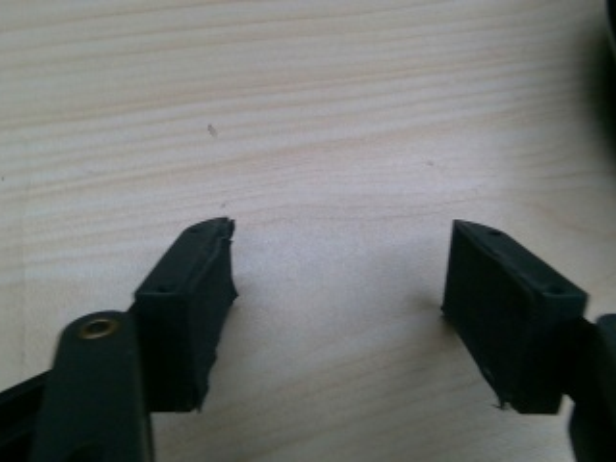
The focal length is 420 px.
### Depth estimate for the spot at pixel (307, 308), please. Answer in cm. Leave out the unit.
11

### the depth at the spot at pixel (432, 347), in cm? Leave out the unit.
11

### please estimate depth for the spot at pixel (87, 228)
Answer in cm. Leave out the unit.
12

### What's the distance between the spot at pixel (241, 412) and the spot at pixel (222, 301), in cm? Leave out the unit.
3

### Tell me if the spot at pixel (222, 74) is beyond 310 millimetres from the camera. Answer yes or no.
No

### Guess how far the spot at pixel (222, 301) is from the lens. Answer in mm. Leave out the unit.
87

